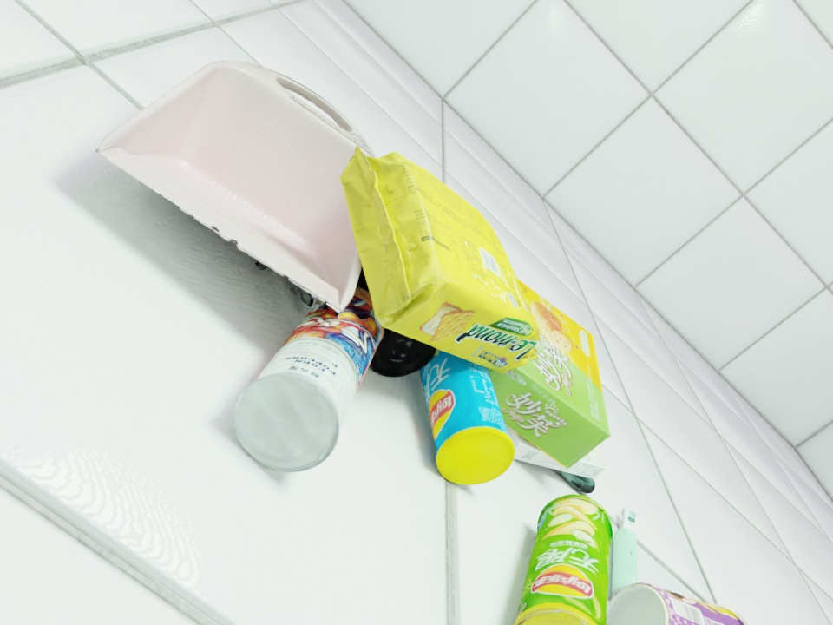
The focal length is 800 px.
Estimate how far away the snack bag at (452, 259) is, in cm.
73.4
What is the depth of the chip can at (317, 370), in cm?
61.9
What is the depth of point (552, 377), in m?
0.895
